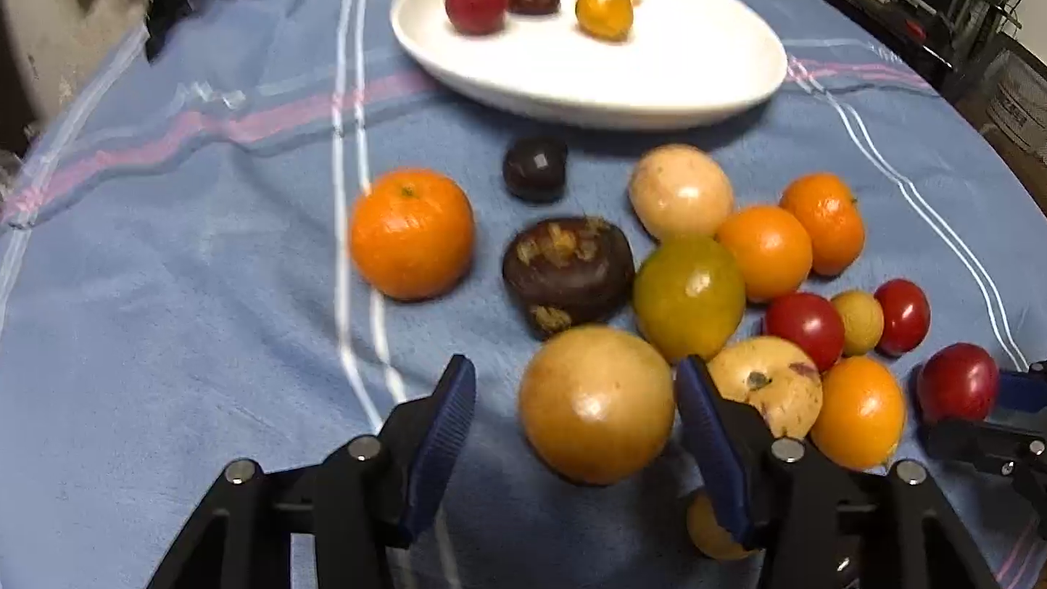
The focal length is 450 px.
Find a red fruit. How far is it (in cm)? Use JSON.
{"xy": [803, 320], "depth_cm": 13.7}
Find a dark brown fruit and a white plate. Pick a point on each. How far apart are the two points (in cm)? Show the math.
Dark brown fruit: at (565, 268), depth ≈ 14.4 cm
White plate: at (699, 58), depth ≈ 28.3 cm
Offset across the image ≈ 16.6 cm
Depth offset = 28.3 − 14.4 = 13.9 cm
Total distance = √(offset across the image² + depth offset²) = √(16.6² + 13.9²) = 21.7 cm
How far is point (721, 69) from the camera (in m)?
0.274
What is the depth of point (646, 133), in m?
0.225
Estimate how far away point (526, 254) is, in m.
0.150
